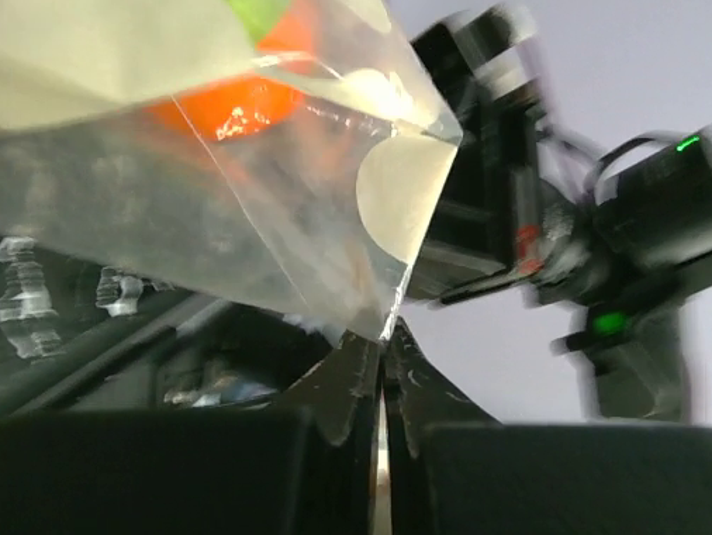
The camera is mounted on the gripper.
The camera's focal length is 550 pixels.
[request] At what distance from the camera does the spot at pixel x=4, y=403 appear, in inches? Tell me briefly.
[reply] Roughly 11.8 inches from the viewpoint.
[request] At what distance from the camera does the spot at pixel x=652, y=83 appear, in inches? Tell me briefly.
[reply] Roughly 21.8 inches from the viewpoint.
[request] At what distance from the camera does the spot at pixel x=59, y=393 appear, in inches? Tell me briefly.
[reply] Roughly 13.3 inches from the viewpoint.
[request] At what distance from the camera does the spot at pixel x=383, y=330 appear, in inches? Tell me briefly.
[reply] Roughly 4.9 inches from the viewpoint.
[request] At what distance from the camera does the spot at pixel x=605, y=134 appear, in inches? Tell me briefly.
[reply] Roughly 23.3 inches from the viewpoint.
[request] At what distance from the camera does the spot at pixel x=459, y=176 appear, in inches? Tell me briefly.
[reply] Roughly 9.4 inches from the viewpoint.
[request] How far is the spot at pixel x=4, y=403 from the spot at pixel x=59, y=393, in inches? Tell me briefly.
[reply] I get 1.5 inches.
